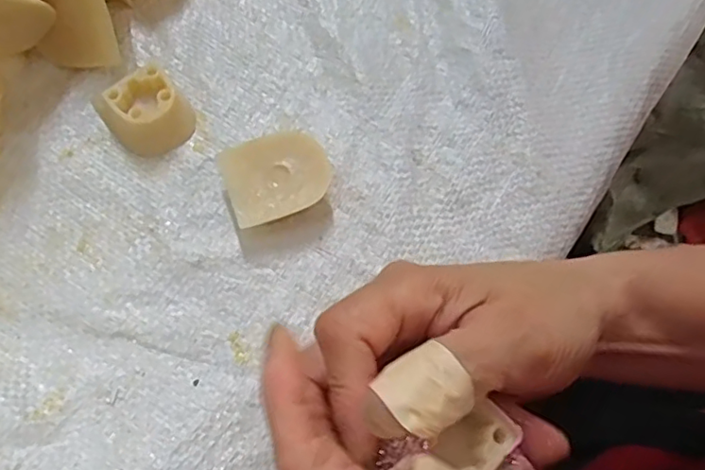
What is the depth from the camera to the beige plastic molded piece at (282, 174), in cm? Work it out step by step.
Opposite edges: (225, 193), (328, 159)
True size across the line of sight ≈ 5.0 cm
Size in pixels = sqrt((328 - 225)^2 + (193 - 159)^2) = 108 px
Focal length ≈ 600 px
Depth = focal length * true size / size in pixels = 600 * 5.0 / 108 = 27.8 cm
